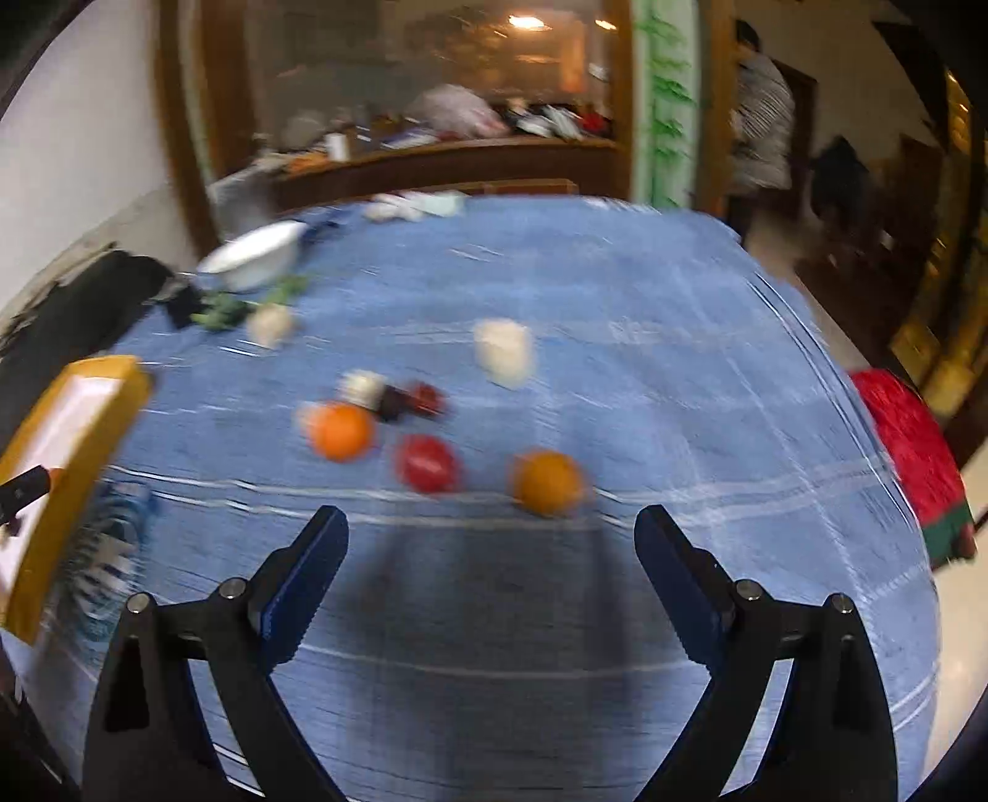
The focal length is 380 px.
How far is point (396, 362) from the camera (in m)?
0.25
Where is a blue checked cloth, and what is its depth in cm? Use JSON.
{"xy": [485, 649], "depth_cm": 12.2}
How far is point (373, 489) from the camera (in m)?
0.18
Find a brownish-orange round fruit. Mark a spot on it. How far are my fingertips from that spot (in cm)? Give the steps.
Where the fingertips would meet: pixel (492, 511), depth ≈ 12.9 cm
Brownish-orange round fruit: pixel (547, 483), depth ≈ 15.1 cm
Forward = object depth − fingertip depth = 15.1 − 12.9 = 2.2 cm
Right of the fingertips ≈ 2.3 cm
Down from the fingertips ≈ -0.6 cm
Straight-line distance = √(forward² + right² + down²) = √(2.2² + 2.3² + (-0.6)²) = 3.2 cm
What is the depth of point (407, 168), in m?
0.71
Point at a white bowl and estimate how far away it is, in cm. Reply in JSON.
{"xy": [259, 257], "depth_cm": 33.9}
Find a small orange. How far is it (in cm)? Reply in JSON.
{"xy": [341, 430], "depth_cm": 17.8}
